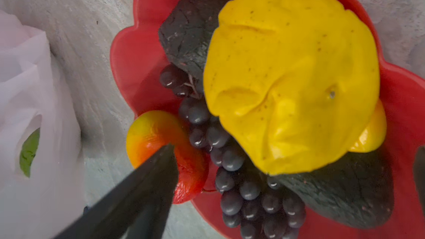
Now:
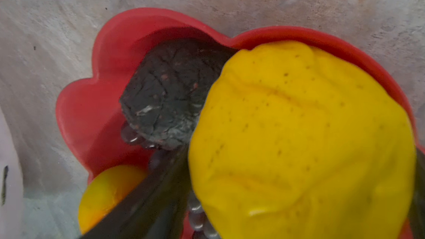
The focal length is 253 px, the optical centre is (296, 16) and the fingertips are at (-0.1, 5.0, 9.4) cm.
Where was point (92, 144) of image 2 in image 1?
[137, 90]
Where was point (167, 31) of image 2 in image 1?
out of view
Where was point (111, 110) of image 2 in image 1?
[151, 60]
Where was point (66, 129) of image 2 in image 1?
[117, 74]
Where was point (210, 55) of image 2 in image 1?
out of view
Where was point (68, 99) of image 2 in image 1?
[118, 46]
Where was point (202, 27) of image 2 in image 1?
out of view
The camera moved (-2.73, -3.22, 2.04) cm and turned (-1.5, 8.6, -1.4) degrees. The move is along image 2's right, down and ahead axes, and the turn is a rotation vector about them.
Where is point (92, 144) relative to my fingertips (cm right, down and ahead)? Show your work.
Match in image 1: (137, 90)
Lens distortion: small
Corrected for the turn = (137, 90) rotated by (1.5, -8.6, 1.4) degrees = (78, 86)
Disparity in y = 86 - 144 = -58 px
Pixels from centre = 86 - 16 = 70 px
Depth = (focal length * move down - pixels from centre * move ahead) / disparity = (253 * (-3.22) - 70 * 2.04) / (-58) = (-814.66 - 142.8) / (-58) = -957.46 / (-58) = 16.5 cm
Right of the camera ~ -13.3 cm
Down from the camera ~ 7.9 cm
From the fingertips = (right, down, depth) - fingertips = (-13.3, 7.9, 16.5) - (-0.1, 5.0, 9.4) = (-13.2, 2.9, 7.1) cm
Between the fingers? no
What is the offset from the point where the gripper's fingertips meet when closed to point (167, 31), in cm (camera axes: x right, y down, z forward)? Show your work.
Match in image 1: out of view, so can't triangulate
Depth ~ 12.6 cm
Right of the camera = (x - centre x) * depth / focal length = (167 - 296) * 12.6 / 253 = -6.4 cm
Down from the camera = (y - centre y) * depth / focal length = (31 - 16) * 12.6 / 253 = 0.7 cm
From the fingertips = (right, down, depth) - fingertips = (-6.4, 0.7, 12.6) - (-0.1, 5.0, 9.4) = (-6.3, -4.3, 3.2) cm
Between the fingers? no
